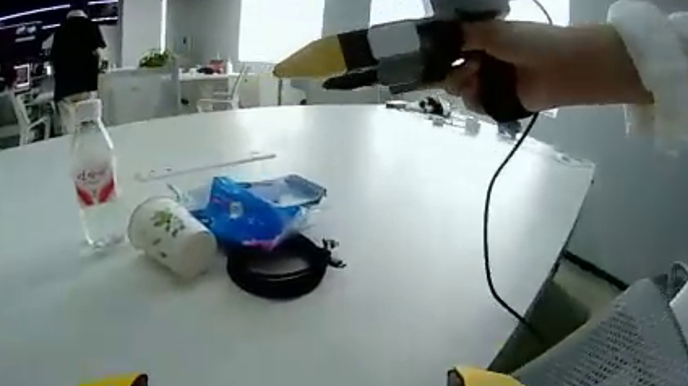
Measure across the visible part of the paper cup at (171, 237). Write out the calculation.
True size ≈ 5.8 cm
Endpoints: (156, 260), (188, 212)
Apparent size = √((188 − 156)² + (260 − 212)²) = 58 px
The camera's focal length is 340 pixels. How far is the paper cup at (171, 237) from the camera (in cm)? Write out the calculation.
Distance from the camera = focal length × true size / apparent size = 340 × 5.8 / 58 = 34.0 cm
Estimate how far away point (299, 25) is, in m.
3.38
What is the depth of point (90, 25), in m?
1.94
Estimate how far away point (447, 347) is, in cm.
27.0
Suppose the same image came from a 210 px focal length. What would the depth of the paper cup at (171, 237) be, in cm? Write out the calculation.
Distance from the camera = focal length × true size / apparent size = 210 × 5.8 / 58 = 21.0 cm
